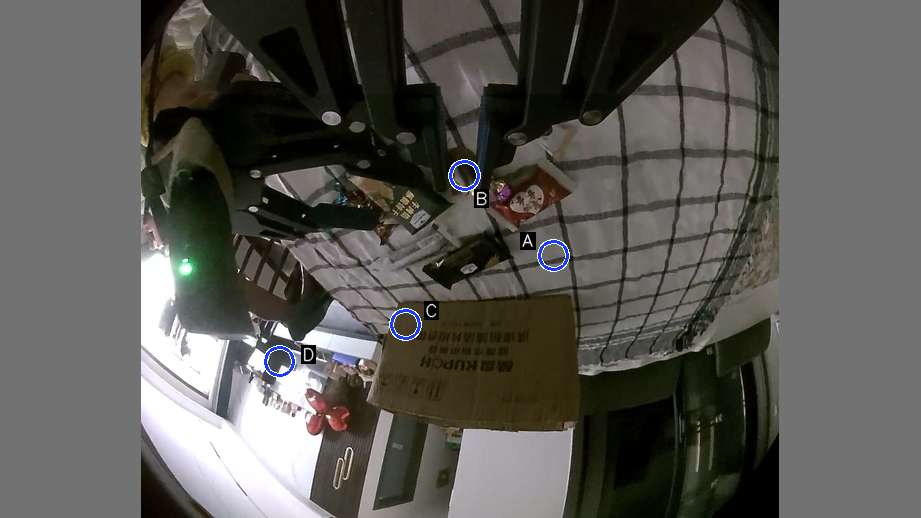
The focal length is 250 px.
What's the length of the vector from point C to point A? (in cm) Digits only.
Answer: 19.8
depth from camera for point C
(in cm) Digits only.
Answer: 29.8
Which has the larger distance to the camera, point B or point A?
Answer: point A
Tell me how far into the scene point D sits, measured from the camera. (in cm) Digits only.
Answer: 249.0
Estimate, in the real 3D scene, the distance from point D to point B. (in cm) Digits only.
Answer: 390.2
